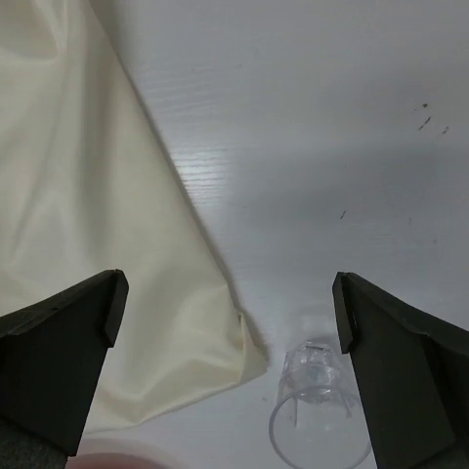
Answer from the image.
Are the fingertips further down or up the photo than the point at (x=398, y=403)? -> up
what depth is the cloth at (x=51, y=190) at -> 28.4cm
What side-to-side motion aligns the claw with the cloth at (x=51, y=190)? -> left by 13.8cm
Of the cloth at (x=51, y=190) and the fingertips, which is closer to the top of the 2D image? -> the cloth at (x=51, y=190)
